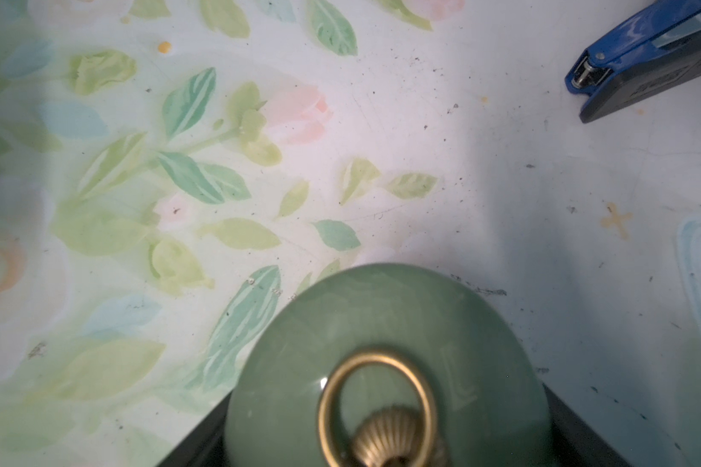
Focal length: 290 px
- I need to line up with the stapler @ (686,36). How far sideways?
- 19.0 cm right
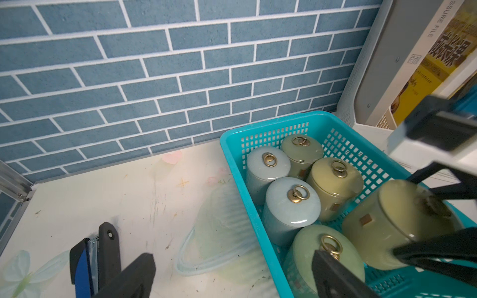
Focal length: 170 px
- I need to line up with the turquoise basket @ (408,281). How far sideways?
- 26.0 cm right
